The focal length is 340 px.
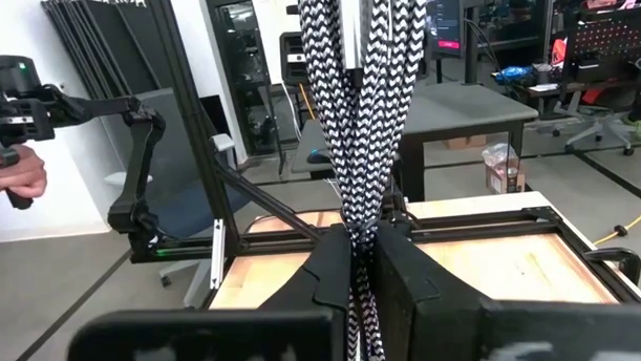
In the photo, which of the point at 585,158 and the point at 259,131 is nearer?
the point at 585,158

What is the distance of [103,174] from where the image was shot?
10.014 ft

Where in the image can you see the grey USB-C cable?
(364, 114)

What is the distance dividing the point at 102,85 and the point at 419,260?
10.246ft

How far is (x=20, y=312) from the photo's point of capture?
2.177 m

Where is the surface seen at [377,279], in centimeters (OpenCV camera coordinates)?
(1.3, 2.3, 8.0)

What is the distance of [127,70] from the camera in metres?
2.609

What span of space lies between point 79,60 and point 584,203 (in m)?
3.827

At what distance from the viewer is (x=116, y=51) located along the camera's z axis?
2.550 m

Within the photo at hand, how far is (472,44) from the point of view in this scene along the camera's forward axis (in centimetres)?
140.4

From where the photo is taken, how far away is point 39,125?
1.846 feet

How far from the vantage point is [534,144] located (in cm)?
334.7

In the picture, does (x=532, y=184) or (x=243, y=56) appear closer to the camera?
(x=532, y=184)

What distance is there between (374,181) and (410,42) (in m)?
0.035

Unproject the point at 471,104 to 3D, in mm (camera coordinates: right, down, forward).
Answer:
(553, -278, 1225)

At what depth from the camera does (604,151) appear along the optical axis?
9.728ft

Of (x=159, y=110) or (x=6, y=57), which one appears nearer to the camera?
(x=6, y=57)

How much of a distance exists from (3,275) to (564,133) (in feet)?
16.910
